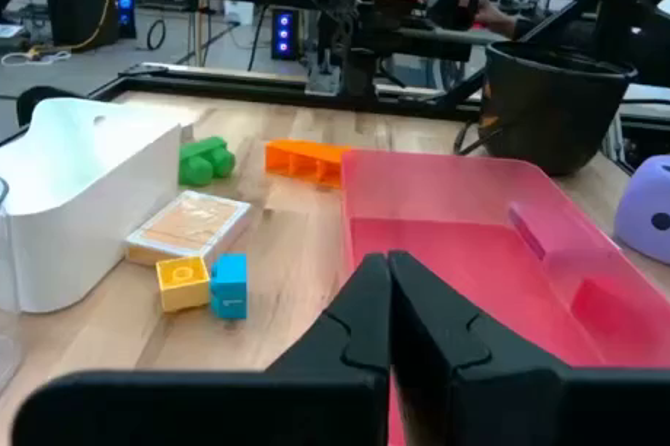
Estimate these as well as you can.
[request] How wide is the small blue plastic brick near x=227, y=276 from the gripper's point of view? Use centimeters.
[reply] About 2.3 cm.
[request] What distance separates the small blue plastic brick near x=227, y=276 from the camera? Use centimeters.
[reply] The depth is 31.1 cm.
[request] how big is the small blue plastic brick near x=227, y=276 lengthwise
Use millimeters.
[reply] Probably 43 mm.
